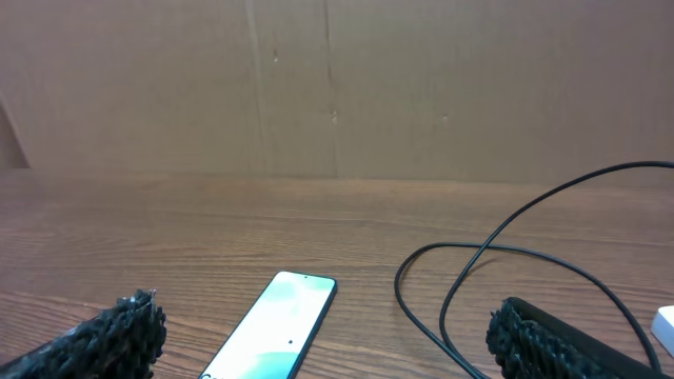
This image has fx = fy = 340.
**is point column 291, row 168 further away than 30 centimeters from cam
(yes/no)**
Yes.

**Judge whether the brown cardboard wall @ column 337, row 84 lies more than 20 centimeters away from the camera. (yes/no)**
Yes.

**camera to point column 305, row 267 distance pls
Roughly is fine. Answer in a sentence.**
I'd estimate 42 centimeters.

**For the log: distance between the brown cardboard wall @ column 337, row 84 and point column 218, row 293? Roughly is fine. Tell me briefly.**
Estimated: 39 centimeters.

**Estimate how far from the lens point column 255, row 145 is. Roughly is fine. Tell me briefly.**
Estimated at 69 centimeters.

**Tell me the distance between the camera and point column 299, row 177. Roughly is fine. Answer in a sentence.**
It's about 68 centimeters away.

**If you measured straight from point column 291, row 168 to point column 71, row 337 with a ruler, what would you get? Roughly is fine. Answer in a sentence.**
The distance is about 62 centimeters.

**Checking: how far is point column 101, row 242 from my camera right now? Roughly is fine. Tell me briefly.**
Roughly 51 centimeters from the viewpoint.

